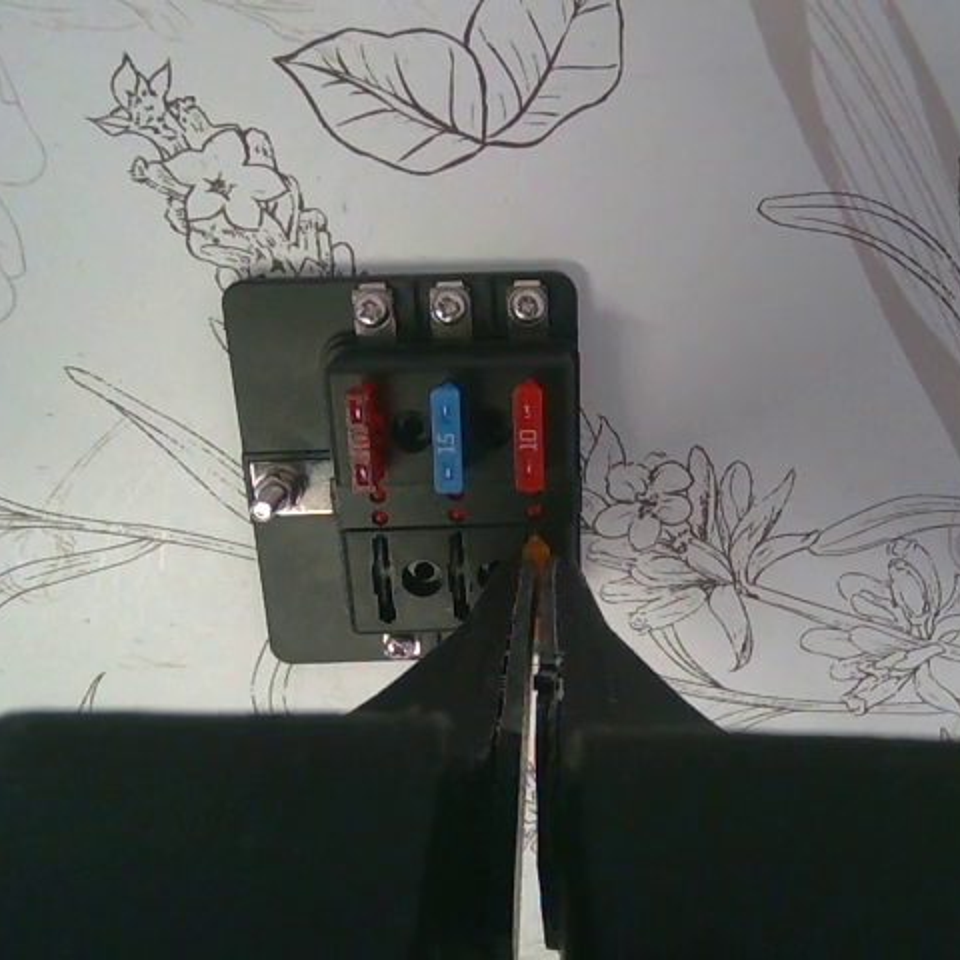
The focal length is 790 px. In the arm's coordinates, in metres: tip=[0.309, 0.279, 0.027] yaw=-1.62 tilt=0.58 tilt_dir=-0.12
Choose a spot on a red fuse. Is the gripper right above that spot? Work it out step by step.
Red fuse: pixel (527, 401)
Spot straight below the gripper: (513, 526)
Offset right in the picture: about 0.002 m
Offset up in the picture: about 0.033 m
Picture right, in the arm's axes = (cos(yaw), sin(yaw)) = (cos(-1.62), sin(-1.62)) = (-0.049, -0.999)
Picture up, in the arm's axes = (-sin(yaw), cos(yaw)) = (0.999, -0.049)
Move = offset right * picture right + offset up * picture up = 0.002 * (-0.049, -0.999) + 0.033 * (0.999, -0.049) = (0.033, -0.004) m
New position = tip + move = (0.309, 0.279) + (0.033, -0.004) = (0.342, 0.275) m
Length of the move = sqrt(0.033^2 + (-0.004)^2) = 0.033 m
Lined up (within 0.02 m)? 0.033 >= 0.02, so no
